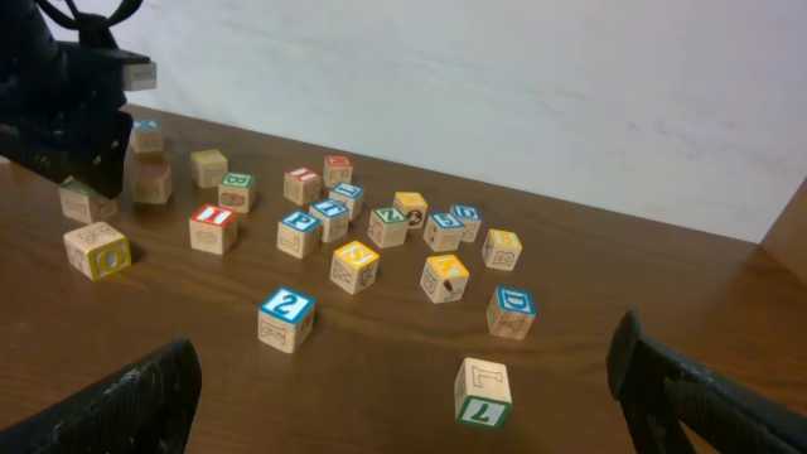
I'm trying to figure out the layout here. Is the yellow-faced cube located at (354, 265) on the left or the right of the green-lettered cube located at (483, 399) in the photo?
left
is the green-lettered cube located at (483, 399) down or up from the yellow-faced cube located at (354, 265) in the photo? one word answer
down
